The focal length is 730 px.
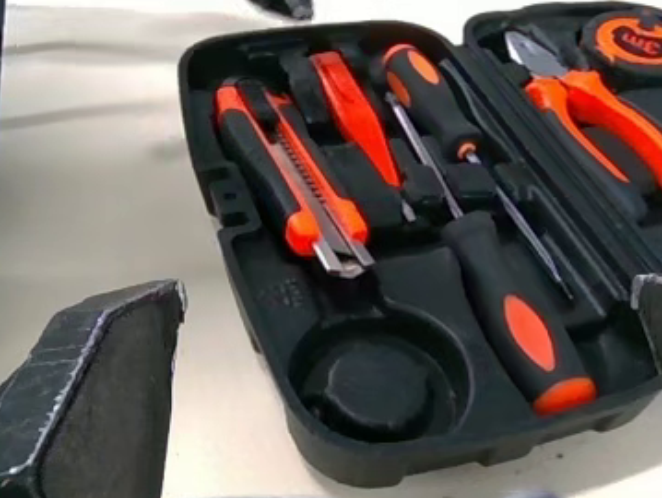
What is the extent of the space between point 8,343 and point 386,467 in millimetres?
140

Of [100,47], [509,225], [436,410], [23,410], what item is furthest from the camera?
[100,47]

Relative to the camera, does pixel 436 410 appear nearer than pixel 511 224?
Yes

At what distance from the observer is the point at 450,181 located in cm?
30.0

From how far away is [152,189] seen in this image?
0.321 m

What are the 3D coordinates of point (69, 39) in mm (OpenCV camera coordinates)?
(-141, -112, 405)

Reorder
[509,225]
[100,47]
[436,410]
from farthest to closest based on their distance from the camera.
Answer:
[100,47] → [509,225] → [436,410]

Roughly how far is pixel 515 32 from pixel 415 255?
0.185 m

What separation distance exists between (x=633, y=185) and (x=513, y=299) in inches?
3.73

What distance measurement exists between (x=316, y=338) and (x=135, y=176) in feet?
0.433

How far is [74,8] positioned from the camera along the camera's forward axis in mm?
429

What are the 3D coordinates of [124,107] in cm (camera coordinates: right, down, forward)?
(-10.0, -6.8, 36.3)

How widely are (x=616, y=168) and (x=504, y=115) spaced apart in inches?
2.16

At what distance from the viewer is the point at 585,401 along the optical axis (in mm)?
225

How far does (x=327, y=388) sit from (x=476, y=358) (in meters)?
0.049

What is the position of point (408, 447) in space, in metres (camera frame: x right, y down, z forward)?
(0.023, 0.058, 0.209)

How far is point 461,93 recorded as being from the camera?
349 millimetres

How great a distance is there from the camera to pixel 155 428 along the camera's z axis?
0.086 meters

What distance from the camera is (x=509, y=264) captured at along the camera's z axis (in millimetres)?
267

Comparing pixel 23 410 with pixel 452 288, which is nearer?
pixel 23 410

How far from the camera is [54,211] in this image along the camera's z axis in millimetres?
307

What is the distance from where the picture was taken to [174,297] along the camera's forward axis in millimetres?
99

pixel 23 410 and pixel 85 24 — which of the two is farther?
pixel 85 24
